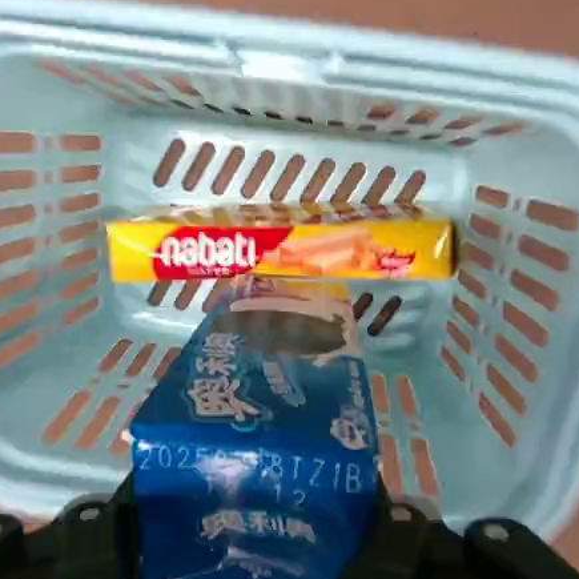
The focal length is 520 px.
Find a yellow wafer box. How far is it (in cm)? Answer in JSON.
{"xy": [277, 249], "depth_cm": 29.8}
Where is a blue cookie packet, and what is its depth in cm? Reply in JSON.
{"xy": [254, 490], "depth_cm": 11.3}
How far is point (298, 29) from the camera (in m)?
0.186
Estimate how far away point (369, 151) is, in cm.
36.6
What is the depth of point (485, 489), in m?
0.268
